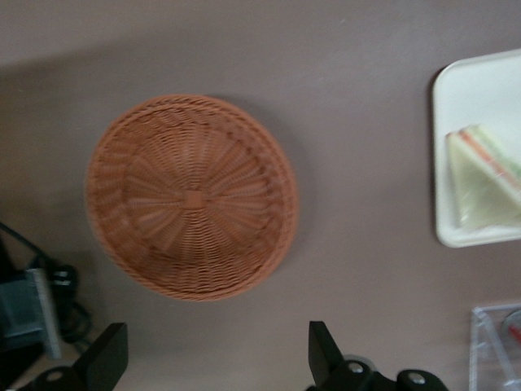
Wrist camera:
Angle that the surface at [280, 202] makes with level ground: 62 degrees
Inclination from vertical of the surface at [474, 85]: 90 degrees
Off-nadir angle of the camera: 14 degrees
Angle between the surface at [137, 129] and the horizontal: 59 degrees
